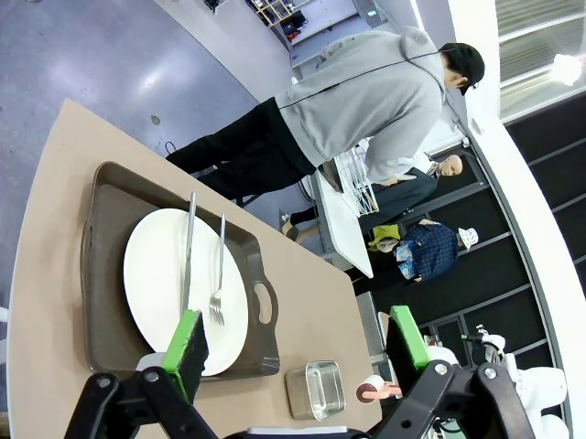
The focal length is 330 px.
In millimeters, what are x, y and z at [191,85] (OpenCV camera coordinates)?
(-766, -1058, 2299)

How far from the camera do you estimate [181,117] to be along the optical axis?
205.2 cm

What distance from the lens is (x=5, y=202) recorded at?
0.867 m

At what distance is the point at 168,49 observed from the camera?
215.2 cm

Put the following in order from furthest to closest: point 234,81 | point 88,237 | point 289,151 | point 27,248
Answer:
point 234,81
point 289,151
point 88,237
point 27,248

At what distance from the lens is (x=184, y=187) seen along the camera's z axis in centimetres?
57.6

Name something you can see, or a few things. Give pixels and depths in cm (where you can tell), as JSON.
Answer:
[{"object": "table", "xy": [46, 210], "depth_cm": 31.2}, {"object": "steel pan", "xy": [316, 389]}, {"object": "white plate", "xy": [160, 293], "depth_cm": 41.8}, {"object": "brown tray", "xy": [96, 274], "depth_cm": 34.8}, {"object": "pink roller", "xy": [374, 391], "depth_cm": 55.6}]

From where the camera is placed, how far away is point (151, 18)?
6.762 feet

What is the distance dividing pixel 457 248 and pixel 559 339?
190.8cm

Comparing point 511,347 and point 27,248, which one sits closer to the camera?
point 27,248

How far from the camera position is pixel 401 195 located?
7.840ft

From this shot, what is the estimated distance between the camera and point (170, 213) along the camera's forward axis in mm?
481

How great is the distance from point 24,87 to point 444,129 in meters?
4.888

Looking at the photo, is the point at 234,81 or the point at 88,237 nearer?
the point at 88,237

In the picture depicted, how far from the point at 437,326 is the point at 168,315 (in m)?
4.298

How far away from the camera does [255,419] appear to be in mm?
495

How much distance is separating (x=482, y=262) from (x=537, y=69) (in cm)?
285.6

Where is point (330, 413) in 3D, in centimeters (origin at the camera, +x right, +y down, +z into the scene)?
(8.6, 42.3, 65.6)
